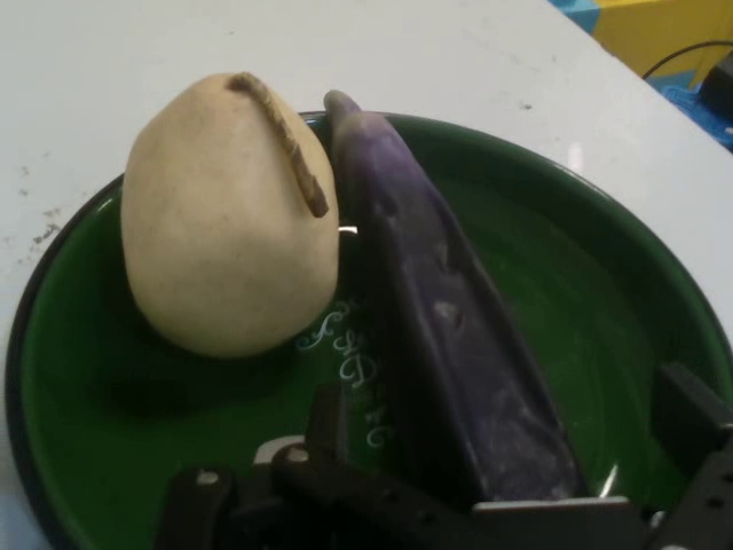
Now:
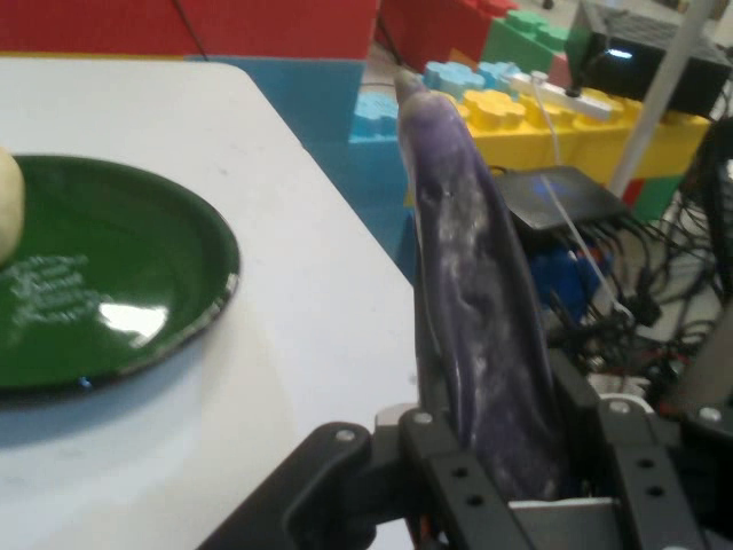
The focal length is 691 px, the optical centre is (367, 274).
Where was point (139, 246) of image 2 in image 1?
[486, 264]
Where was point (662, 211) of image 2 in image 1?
out of view
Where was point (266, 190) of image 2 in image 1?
[599, 133]
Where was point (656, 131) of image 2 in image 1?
out of view
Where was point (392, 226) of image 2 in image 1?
hidden
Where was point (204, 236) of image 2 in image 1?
[603, 246]
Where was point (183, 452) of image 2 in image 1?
out of view
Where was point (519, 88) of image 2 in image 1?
out of view
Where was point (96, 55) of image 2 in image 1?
out of view
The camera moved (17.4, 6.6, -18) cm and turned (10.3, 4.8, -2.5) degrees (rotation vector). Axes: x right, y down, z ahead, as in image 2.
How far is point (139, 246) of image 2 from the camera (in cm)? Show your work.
Same point in image 1: (486, 264)
Lens distortion: small
Corrected for the turn = (486, 264) rotated by (-10.3, -4.8, 2.5) degrees = (426, 393)
Shift in x = 426 - 139 = 287 px
Pixels from centre = 426 - 367 = 59 px
Depth = (focal length * move right - pixels from centre * move ahead) / shift = (691 * 17.4 - 59 * (-18)) / 287 = (12023.4 - (-1062)) / 287 = 13085.4 / 287 = 45.6 cm
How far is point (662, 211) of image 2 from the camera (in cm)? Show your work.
Same point in image 1: out of view, so can't triangulate
Depth by eye ~ 187.0 cm
